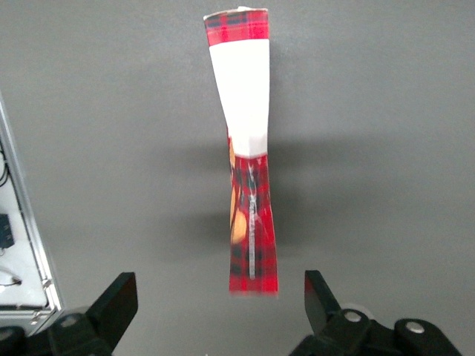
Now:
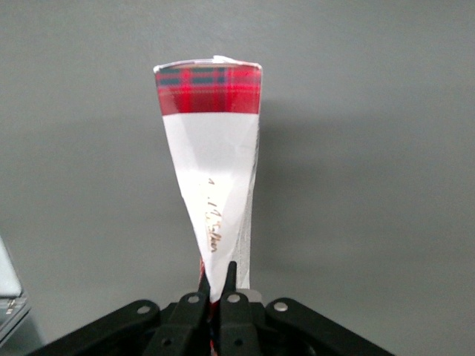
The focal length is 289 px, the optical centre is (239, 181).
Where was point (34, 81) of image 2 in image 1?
[98, 76]
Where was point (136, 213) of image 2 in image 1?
[197, 228]
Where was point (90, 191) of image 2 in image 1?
[147, 202]
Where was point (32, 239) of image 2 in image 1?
[77, 254]
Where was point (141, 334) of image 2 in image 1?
on the gripper
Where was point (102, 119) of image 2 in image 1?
[169, 119]
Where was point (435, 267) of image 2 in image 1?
out of view
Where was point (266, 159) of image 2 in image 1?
[356, 169]
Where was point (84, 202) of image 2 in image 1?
[139, 214]
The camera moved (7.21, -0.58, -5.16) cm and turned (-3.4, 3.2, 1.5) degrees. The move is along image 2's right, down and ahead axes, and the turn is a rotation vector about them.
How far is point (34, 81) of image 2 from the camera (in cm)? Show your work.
In image 1: (98, 76)
Lens distortion: small
Corrected for the turn = (98, 76) rotated by (3.4, -3.2, -1.5) degrees = (71, 57)
Parallax in x = 71 − 34 = 37 px
Pixels from centre = 71 − 239 = -168 px
Depth = (focal length × move right − pixels from centre × move ahead) / parallax = (289 × 7.21 − (-168) × (-5.16)) / 37 = (2083.69 − 866.88) / 37 = 1216.81 / 37 = 32.9 cm
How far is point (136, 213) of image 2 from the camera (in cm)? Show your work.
In image 1: (197, 228)
Lens distortion: small
Corrected for the turn = (197, 228) rotated by (3.4, -3.2, -1.5) degrees = (182, 212)
Parallax in x = 182 − 136 = 46 px
Pixels from centre = 182 − 239 = -57 px
Depth = (focal length × move right − pixels from centre × move ahead) / parallax = (289 × 7.21 − (-57) × (-5.16)) / 46 = (2083.69 − 294.12) / 46 = 1789.57 / 46 = 38.9 cm
